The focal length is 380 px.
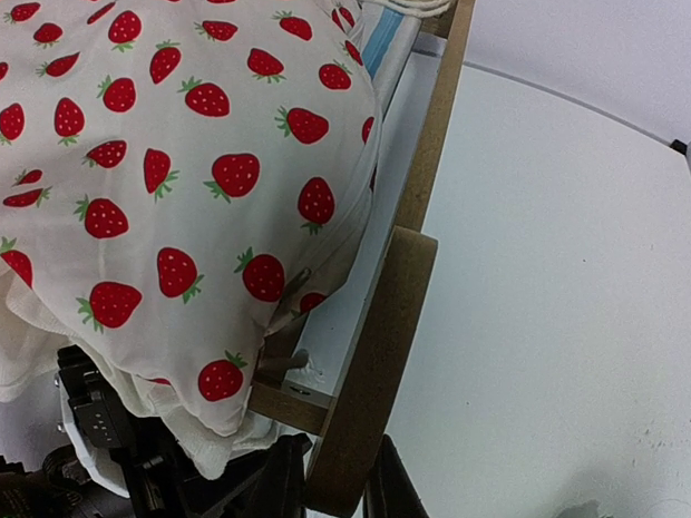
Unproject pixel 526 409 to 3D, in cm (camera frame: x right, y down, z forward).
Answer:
(15.0, 12.4, 27.6)

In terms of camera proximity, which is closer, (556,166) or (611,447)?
(611,447)

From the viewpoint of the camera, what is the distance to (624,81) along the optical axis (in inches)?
15.63

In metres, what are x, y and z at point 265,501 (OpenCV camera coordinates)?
(-0.015, 0.048, 0.064)

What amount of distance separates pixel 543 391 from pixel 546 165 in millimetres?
241

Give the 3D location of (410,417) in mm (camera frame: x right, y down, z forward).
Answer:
(49, 119, 270)

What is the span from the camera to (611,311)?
0.32 metres

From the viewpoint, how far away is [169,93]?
0.434ft

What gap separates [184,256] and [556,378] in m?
0.31

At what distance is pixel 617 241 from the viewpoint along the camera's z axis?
1.138 ft

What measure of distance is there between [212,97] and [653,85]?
1.882 feet

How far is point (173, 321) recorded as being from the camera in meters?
0.12

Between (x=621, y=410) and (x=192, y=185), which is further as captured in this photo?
(x=621, y=410)

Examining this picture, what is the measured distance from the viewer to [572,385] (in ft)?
0.94

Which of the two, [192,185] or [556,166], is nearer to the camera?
[192,185]

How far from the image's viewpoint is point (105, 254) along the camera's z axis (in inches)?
4.47

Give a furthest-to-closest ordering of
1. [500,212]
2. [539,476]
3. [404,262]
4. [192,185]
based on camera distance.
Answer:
[500,212], [539,476], [192,185], [404,262]

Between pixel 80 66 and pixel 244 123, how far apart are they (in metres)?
0.09

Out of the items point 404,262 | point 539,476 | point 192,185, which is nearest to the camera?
point 404,262

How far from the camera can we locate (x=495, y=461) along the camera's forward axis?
0.847 ft

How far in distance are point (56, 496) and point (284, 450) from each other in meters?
0.17

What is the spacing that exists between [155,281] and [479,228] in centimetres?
28.9

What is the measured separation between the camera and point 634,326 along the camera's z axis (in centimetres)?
31.0
